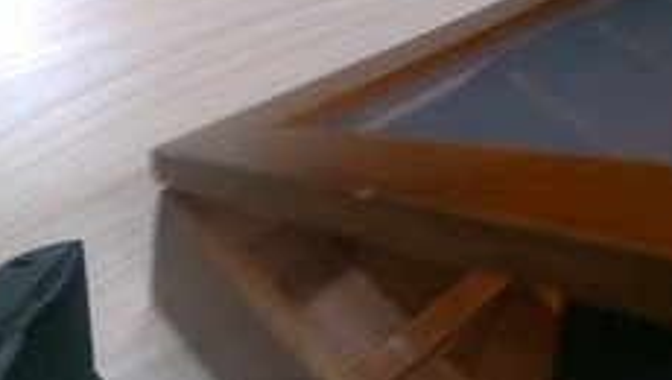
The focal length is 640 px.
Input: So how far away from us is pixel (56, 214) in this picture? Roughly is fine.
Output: 20 centimeters.
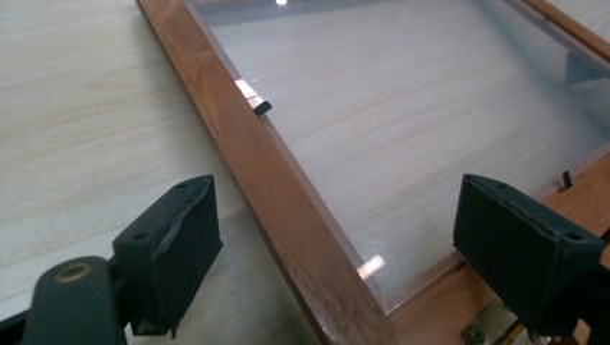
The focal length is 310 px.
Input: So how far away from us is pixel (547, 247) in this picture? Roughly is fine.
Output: 6 centimeters.
